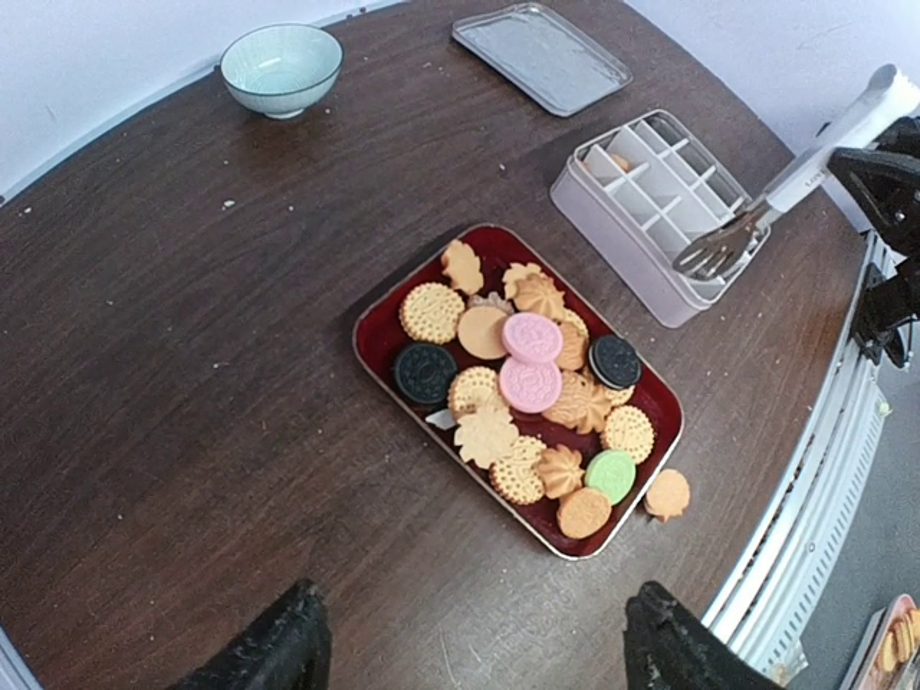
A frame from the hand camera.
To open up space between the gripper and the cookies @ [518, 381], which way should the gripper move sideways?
left
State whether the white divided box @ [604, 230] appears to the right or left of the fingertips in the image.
right
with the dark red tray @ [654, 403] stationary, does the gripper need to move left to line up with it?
nope
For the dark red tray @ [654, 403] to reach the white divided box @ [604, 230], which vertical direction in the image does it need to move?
up
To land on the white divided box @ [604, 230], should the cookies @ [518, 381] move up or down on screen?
up
